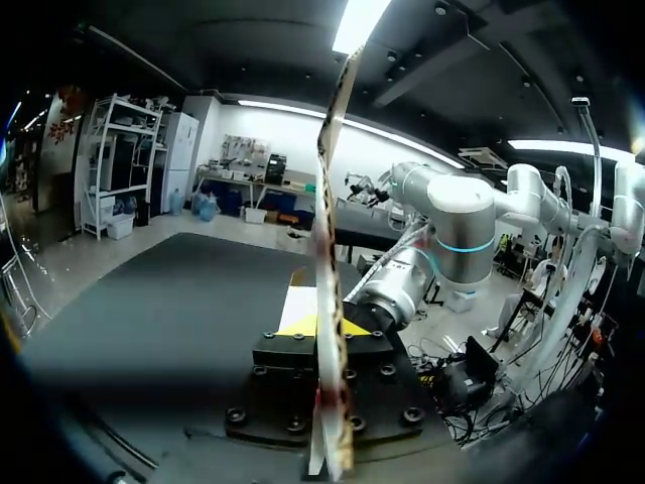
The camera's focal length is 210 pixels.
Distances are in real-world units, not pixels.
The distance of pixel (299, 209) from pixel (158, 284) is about 421.5 centimetres.
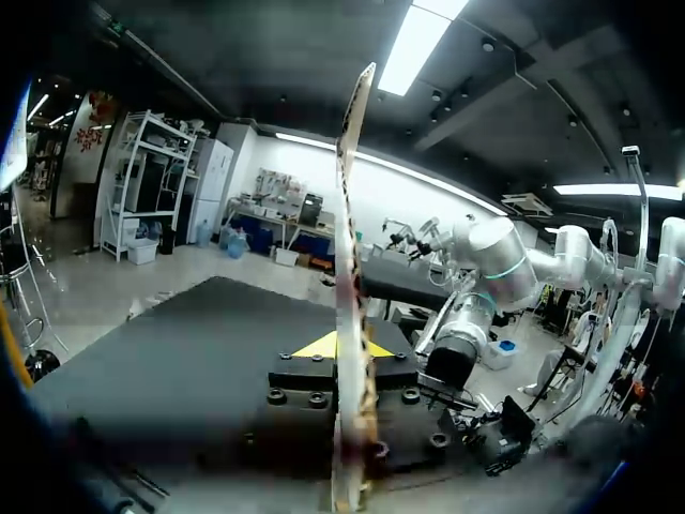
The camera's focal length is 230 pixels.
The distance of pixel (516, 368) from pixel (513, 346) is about 40.0 centimetres.
